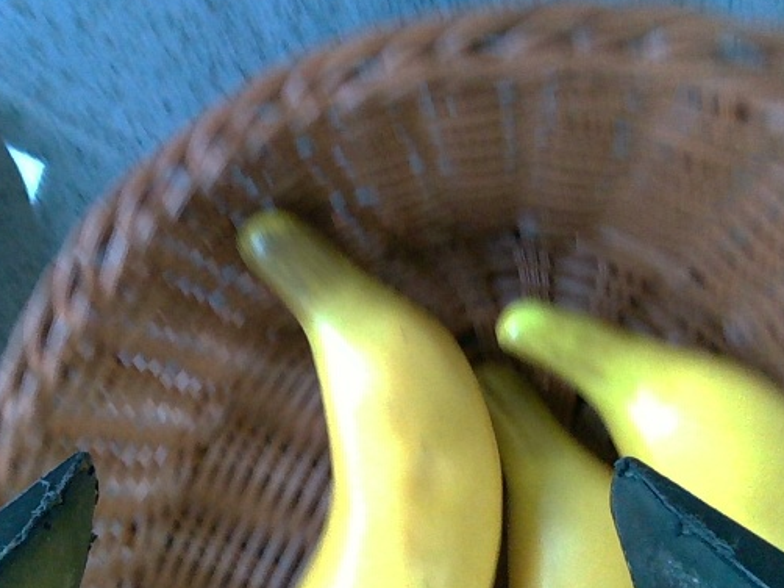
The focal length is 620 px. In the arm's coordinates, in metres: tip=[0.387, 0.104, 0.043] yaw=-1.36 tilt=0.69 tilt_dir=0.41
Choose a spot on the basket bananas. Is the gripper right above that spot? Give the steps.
Basket bananas: at (405, 499)
Going straight down, the gripper lands at: (364, 463)
Gap right in the image: about 0.009 m
Gap up in the image: about -0.008 m
Image right, in the arm's axes = (cos(yaw), sin(yaw)) = (cos(-1.36), sin(-1.36)) = (0.209, -0.978)
Image up, in the arm's axes = (-sin(yaw), cos(yaw)) = (0.978, 0.209)
Move = gap right * image right + gap up * image up = 0.009 * (0.209, -0.978) + (-0.008) * (0.978, 0.209) = (-0.006, -0.010) m
Target = tip + move = (0.387, 0.104) + (-0.006, -0.010) = (0.381, 0.094) m
Distance to move = sqrt((-0.006)^2 + (-0.010)^2) = 0.012 m
Lined up (within 0.02 m)? 0.012 < 0.02, so yes
